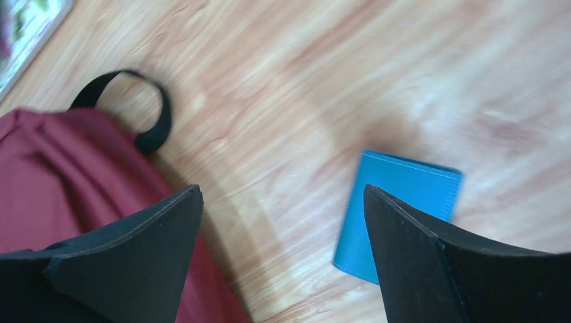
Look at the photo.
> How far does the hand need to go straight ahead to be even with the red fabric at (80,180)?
About 0.071 m
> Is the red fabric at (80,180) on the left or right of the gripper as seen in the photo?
Left
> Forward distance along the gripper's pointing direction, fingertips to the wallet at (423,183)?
About 0.043 m
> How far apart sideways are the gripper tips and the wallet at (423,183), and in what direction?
0.111 m to the right
